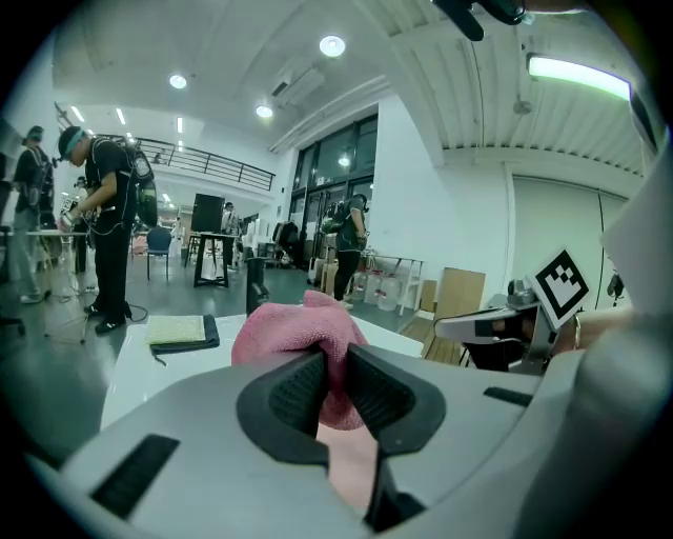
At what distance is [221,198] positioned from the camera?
1.724 metres

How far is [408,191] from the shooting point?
8.503 feet

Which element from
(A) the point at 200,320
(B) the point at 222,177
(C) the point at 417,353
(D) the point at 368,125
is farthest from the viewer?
(B) the point at 222,177

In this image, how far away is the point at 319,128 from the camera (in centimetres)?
414.6

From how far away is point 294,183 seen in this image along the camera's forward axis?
5.369m

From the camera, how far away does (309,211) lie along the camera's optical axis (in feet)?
15.826

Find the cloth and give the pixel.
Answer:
(294, 331)

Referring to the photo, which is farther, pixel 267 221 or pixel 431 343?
pixel 267 221

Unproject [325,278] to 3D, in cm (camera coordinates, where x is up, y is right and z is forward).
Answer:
(-21.1, -15.3, 278.0)

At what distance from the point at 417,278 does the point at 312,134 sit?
5.321 m

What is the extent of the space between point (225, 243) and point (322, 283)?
1.681 m

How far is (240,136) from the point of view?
4.217 metres

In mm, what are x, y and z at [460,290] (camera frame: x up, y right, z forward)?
(-355, 1888, 2020)

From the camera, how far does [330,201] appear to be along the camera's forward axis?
14.101ft

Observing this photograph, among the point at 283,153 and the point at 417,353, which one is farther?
the point at 283,153

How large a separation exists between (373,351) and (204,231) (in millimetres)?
2345

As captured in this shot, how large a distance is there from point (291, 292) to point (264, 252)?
343.5cm

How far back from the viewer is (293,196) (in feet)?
17.514

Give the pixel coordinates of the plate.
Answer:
[352, 463]
